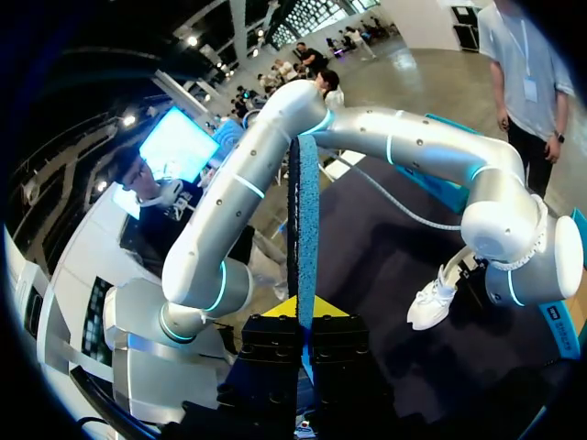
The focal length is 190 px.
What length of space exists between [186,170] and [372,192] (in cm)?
157.8

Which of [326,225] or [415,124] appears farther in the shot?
[326,225]

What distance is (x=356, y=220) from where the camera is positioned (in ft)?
2.615

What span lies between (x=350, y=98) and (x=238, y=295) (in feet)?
13.613

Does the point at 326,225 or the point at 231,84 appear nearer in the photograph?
the point at 326,225

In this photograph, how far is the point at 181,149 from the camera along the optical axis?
4.496 feet

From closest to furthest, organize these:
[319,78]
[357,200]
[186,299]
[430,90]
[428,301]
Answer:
[186,299]
[428,301]
[357,200]
[319,78]
[430,90]

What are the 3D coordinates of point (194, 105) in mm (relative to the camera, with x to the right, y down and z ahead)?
(-3767, -4042, 4787)

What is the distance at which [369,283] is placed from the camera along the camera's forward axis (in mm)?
623

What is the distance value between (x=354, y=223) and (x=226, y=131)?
281.3 centimetres

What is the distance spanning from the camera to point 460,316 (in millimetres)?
375

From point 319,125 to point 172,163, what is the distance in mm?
1629

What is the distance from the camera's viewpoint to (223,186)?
292 millimetres

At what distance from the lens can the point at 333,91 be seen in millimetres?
1704

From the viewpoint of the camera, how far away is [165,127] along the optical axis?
1191mm

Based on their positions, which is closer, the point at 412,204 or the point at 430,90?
the point at 412,204

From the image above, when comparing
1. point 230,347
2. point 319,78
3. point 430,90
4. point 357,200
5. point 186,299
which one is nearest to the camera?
point 186,299

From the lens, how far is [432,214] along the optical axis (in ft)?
1.945

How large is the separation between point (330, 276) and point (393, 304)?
0.278 meters

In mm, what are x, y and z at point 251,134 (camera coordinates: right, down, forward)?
(-98, -163, 309)

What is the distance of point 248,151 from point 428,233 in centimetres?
60.7

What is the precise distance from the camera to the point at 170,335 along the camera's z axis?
1.147 feet

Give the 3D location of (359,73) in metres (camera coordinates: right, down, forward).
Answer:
(1.416, -4.017, 3.799)
